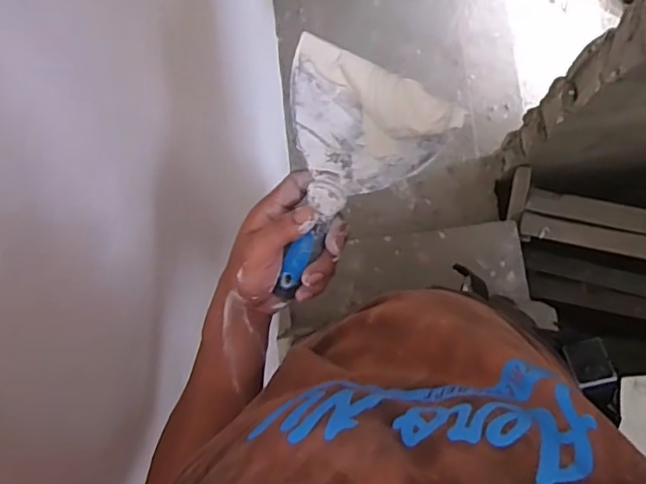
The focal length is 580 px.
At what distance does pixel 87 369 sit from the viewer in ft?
1.901

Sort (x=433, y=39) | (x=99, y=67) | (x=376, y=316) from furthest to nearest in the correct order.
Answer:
(x=433, y=39) > (x=99, y=67) > (x=376, y=316)

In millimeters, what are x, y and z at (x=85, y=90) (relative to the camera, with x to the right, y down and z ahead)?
(-250, -159, 606)

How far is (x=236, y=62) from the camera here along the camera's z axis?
1993mm

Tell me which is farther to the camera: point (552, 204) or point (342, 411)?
point (552, 204)

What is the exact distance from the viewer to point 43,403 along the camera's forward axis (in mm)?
528

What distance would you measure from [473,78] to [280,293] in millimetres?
2175

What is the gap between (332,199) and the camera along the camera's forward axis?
1.586 feet

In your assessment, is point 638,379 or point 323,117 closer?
point 323,117

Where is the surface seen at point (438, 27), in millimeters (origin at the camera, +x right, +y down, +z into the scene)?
(469, -874, 2348)

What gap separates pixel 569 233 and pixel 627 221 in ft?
0.549

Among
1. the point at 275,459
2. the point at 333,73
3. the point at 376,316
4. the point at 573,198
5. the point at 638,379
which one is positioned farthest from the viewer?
the point at 573,198

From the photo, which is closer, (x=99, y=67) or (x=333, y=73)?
(x=333, y=73)

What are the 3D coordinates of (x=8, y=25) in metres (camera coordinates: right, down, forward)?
(-0.265, -0.182, 0.484)

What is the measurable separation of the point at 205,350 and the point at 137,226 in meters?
0.261

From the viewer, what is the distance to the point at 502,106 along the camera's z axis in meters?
2.510

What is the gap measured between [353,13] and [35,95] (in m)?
2.061

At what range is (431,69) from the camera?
89.63 inches

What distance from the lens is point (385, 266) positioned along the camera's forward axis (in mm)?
1688

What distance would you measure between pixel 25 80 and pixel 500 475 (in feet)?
1.613

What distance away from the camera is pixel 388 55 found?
237.2cm

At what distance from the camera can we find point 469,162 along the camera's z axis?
199.4 centimetres

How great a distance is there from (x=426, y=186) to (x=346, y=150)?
1.546 meters
